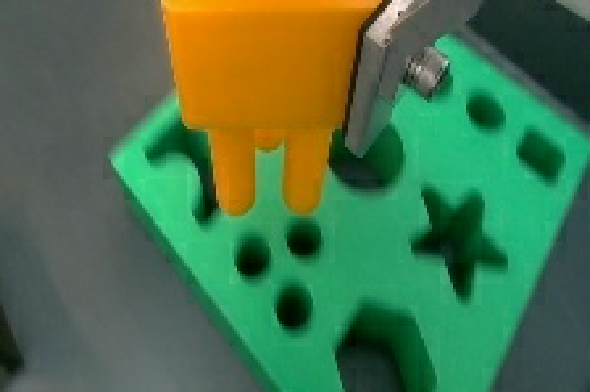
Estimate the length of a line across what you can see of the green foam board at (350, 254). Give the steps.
Real size: about 24.3 cm
Edges: (233, 340), (548, 111)
Size in pixels = sqrt((548 - 233)^2 + (340 - 111)^2) = 389 px
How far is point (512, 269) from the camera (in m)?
0.236
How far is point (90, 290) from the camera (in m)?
0.281
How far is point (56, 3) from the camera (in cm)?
40.5
